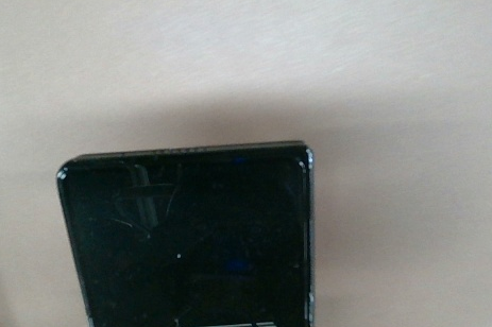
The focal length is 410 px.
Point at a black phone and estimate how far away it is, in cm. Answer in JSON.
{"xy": [191, 243], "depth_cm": 11.8}
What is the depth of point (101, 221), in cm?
11.6
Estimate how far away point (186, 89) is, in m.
0.18
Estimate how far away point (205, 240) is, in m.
0.12
